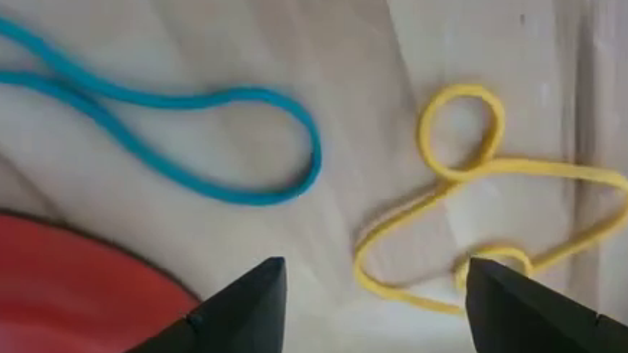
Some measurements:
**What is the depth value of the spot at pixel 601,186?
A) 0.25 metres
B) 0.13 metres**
B

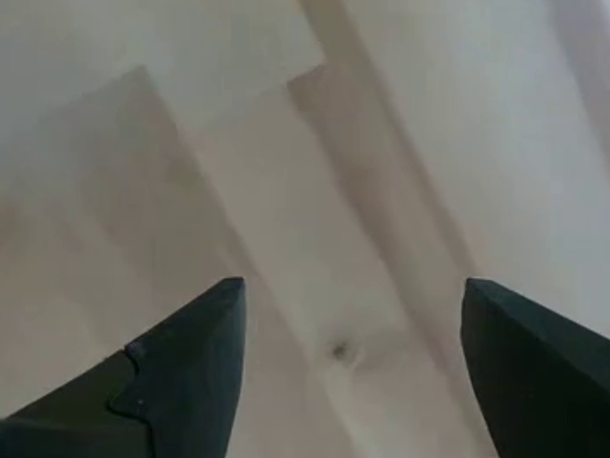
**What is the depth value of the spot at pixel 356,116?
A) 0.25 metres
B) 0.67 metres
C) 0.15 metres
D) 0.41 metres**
C

